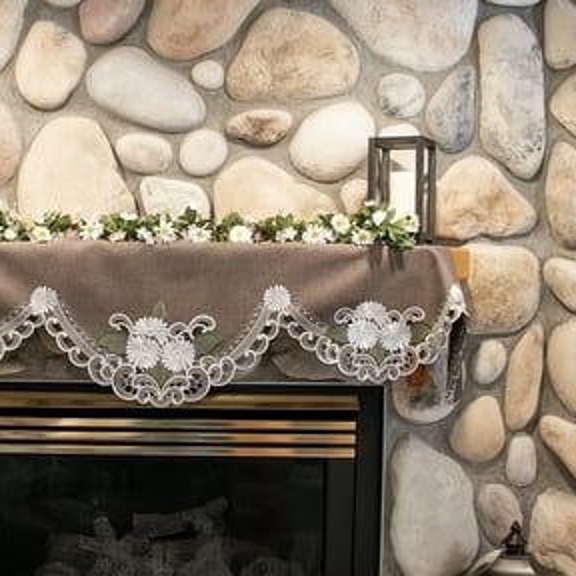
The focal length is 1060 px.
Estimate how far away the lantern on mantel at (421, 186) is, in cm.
242.4
